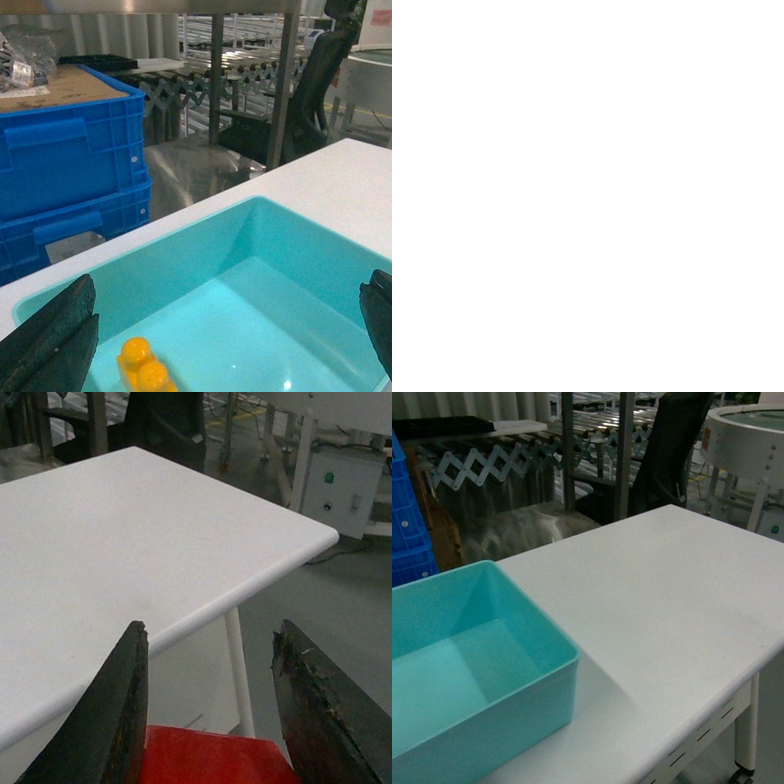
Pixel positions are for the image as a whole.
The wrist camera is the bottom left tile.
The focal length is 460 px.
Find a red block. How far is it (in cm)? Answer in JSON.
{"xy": [217, 767], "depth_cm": 7.9}
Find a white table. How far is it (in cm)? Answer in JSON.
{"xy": [23, 556], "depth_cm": 61.5}
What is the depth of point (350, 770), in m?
0.07
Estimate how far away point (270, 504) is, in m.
0.74
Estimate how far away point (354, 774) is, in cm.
7.0
